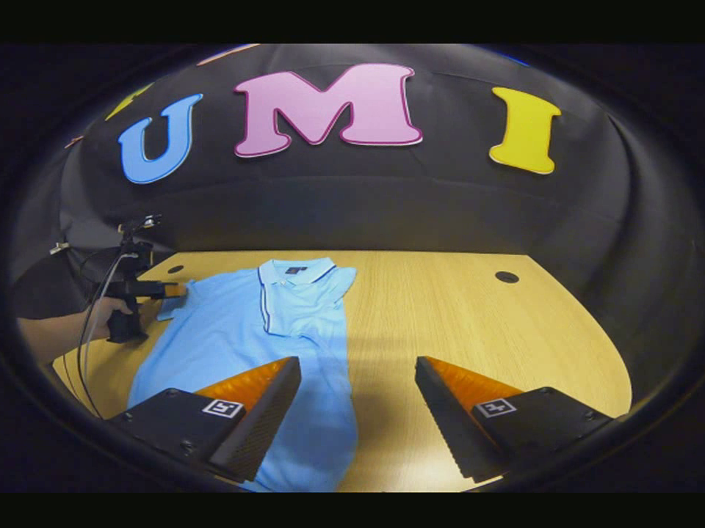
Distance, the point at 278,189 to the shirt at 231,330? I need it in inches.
13.9 inches.
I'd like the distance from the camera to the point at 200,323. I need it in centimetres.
30.8 centimetres.
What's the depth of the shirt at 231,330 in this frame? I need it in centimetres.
30.1 centimetres.
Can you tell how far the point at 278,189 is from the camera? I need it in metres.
0.461 metres.
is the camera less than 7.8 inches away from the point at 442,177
No.
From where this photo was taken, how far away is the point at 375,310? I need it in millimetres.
356 millimetres.
